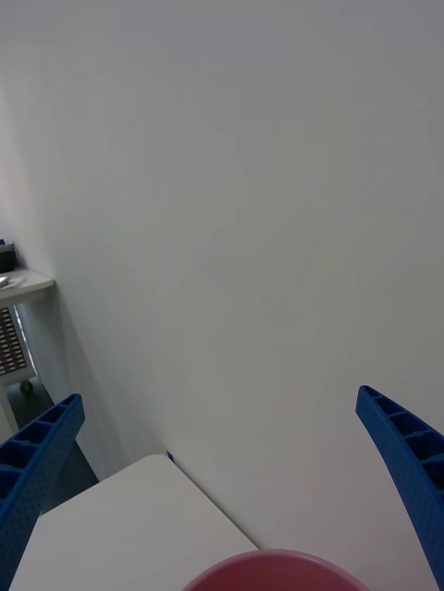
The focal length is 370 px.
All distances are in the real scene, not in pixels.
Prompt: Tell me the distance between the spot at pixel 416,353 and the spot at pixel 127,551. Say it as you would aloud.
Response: fifty-two centimetres

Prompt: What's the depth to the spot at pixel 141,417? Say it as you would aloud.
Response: seventy-nine centimetres

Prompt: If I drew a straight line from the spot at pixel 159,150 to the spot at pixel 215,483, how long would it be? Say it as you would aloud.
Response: fifty-one centimetres

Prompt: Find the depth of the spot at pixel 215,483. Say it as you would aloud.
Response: fifty-nine centimetres

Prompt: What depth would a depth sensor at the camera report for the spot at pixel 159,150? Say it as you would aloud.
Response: forty-seven centimetres

